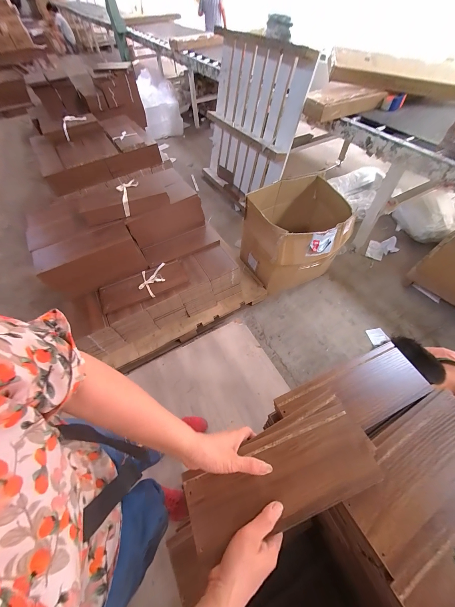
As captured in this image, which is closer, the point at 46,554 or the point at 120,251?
the point at 46,554

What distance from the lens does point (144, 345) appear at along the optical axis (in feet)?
4.654

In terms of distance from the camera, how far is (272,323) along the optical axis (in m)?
1.606

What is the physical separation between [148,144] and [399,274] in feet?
8.573

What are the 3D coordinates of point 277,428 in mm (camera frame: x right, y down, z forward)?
(88, 220, 405)

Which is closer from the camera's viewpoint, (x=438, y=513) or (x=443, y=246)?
(x=438, y=513)

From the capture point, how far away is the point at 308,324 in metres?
1.601

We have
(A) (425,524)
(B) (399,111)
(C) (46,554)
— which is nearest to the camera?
(C) (46,554)

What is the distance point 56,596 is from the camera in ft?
0.585

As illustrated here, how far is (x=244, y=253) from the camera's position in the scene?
5.770 feet

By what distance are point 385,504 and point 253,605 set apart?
0.627 m

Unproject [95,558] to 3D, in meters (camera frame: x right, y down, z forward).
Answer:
(-0.180, 0.348, 0.315)

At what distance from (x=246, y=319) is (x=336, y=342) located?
622 millimetres

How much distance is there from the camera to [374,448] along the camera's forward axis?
1.302 feet

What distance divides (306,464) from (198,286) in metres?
1.147

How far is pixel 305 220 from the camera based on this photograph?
1.894 m

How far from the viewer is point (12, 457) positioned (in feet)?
0.605

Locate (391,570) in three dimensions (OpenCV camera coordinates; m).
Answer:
(0.231, 0.375, 0.324)

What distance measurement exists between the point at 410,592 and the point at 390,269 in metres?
2.077

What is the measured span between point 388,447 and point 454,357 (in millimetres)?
809

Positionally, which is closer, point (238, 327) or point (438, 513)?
point (438, 513)

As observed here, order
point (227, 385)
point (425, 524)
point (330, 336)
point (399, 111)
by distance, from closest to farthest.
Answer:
point (425, 524) < point (227, 385) < point (330, 336) < point (399, 111)

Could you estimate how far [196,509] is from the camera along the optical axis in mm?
346
